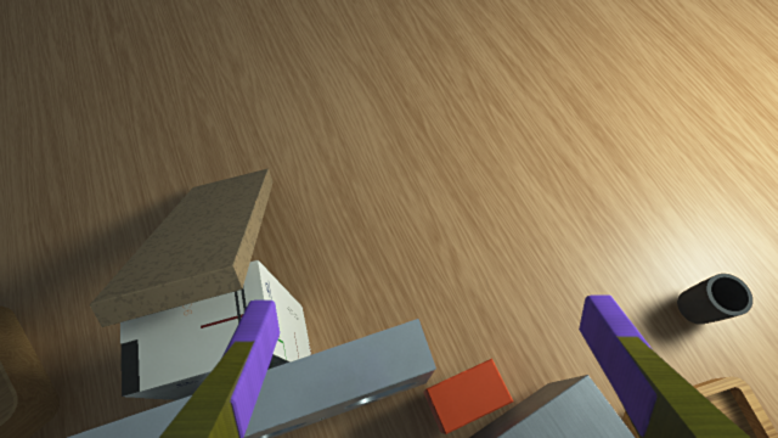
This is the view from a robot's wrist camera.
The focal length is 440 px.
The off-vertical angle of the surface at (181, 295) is 44°.
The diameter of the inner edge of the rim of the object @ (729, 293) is 25 mm.
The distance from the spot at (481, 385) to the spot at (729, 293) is 205 mm.
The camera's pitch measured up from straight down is 24°.
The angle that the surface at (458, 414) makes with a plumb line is 90°.
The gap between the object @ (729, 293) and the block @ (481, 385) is 161 mm.
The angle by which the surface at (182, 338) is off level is 0°.
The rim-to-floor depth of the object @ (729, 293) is 38 mm.
